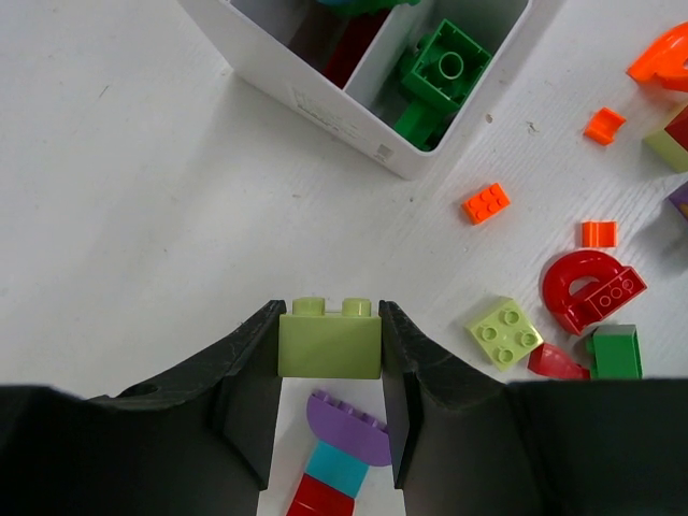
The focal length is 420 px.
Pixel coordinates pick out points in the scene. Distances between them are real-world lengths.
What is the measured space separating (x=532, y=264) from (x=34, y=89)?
34.6 centimetres

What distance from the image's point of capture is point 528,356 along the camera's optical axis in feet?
0.86

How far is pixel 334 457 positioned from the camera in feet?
0.76

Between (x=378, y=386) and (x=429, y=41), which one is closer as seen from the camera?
(x=429, y=41)

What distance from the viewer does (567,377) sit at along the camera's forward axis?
0.811ft

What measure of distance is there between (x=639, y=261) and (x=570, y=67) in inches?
5.09

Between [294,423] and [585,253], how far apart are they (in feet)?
0.69

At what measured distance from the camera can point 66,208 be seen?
277 millimetres

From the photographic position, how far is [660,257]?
0.26 meters

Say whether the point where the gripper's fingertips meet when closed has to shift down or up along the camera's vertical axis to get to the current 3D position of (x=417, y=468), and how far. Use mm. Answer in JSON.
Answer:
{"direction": "down", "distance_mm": 17}

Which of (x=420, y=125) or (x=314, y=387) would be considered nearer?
(x=420, y=125)

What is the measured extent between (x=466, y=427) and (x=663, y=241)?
0.28m

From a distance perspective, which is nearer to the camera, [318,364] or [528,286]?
[318,364]

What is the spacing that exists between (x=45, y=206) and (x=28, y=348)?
0.10 meters

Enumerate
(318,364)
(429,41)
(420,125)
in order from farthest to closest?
(420,125), (429,41), (318,364)

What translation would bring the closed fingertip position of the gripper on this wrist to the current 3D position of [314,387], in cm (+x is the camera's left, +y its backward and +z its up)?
(1.5, -12.0, -6.3)

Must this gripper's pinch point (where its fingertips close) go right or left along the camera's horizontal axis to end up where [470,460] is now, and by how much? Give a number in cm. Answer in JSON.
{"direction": "right", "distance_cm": 2.0}

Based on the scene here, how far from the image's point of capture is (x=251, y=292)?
271mm

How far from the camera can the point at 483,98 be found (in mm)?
265

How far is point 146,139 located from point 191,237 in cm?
7.2

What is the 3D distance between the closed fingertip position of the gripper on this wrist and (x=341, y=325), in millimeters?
21

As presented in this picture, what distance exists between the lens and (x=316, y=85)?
183 millimetres

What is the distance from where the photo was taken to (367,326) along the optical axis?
5.07 inches

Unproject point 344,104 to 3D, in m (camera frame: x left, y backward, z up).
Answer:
(0.001, -0.187, 0.071)

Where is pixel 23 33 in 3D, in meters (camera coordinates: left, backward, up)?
(0.217, -0.280, 0.154)

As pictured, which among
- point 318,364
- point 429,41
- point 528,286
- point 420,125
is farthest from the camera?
point 528,286

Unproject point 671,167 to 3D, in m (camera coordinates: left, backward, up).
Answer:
(-0.201, -0.258, 0.060)
